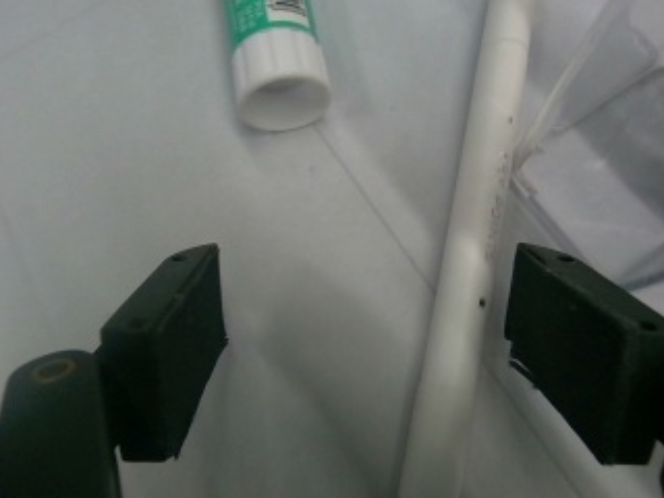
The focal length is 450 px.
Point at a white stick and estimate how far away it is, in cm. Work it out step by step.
Location: (434, 467)
Edges: (446, 245), (493, 252)
Span in the image = √((493 − 446)² + (252 − 245)²) = 48 px
Actual span ≈ 1.2 cm
Depth = focal length × actual span / span in the image = 450 × 1.2 / 48 = 11.2 cm
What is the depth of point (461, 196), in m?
0.120
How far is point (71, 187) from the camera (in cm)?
13.3
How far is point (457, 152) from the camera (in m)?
0.125
